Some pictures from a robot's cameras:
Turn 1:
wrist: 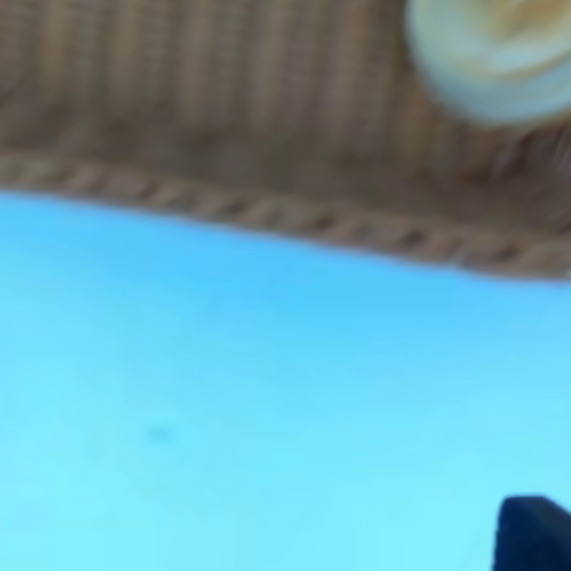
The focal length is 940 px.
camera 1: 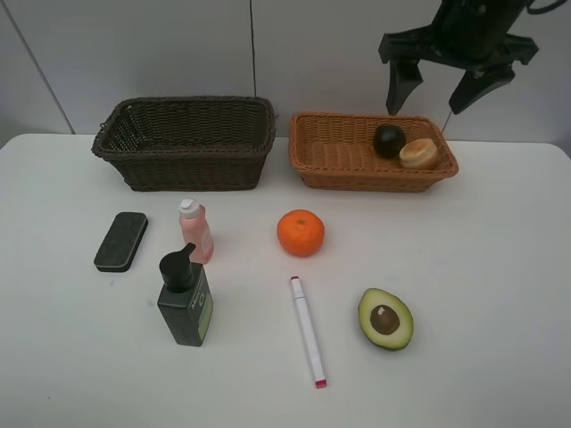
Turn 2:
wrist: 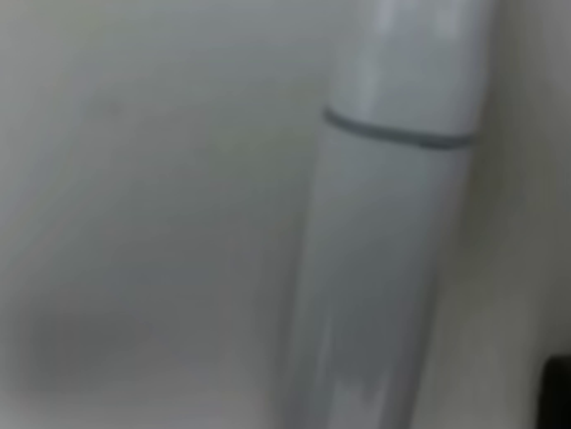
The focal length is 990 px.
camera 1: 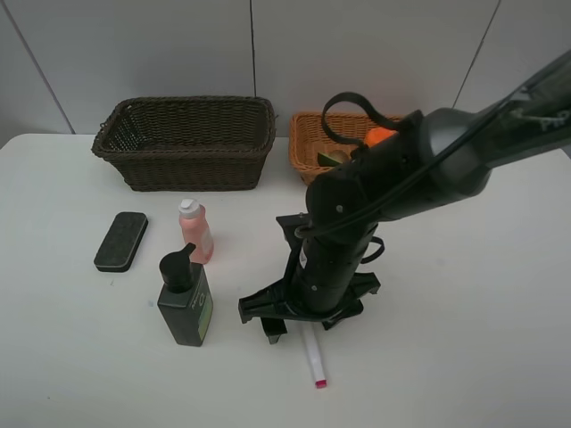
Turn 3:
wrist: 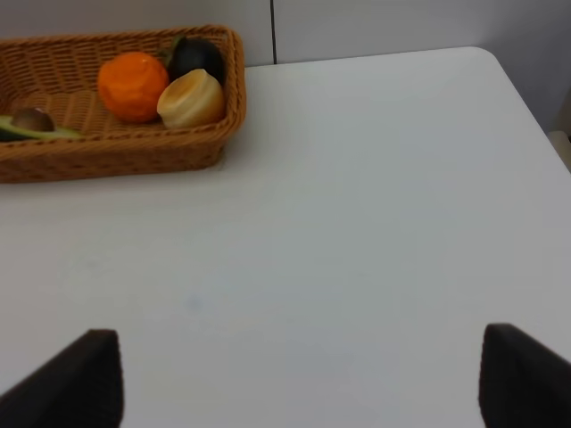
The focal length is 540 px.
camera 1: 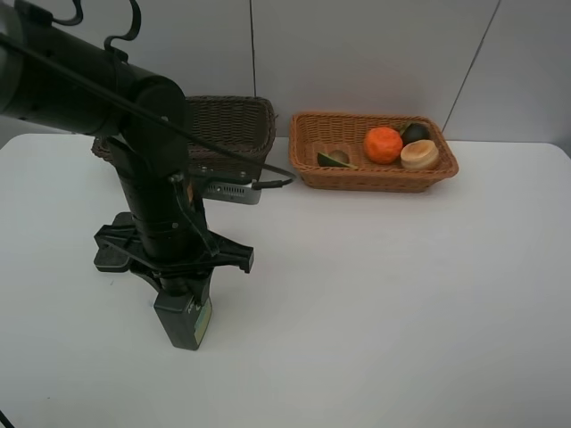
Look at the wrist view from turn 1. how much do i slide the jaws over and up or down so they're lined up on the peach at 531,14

For a straight-on approach to the peach at 531,14, shift the end effector 109 mm to the right and 47 mm up.

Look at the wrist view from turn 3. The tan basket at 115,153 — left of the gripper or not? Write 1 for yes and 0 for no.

1

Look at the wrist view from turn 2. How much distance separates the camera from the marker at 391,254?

In camera coordinates, the marker at 391,254 has a depth of 119 mm.

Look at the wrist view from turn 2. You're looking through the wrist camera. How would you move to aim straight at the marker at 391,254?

To line the gripper up with the marker at 391,254, it should move 17 mm to the right and 18 mm up.

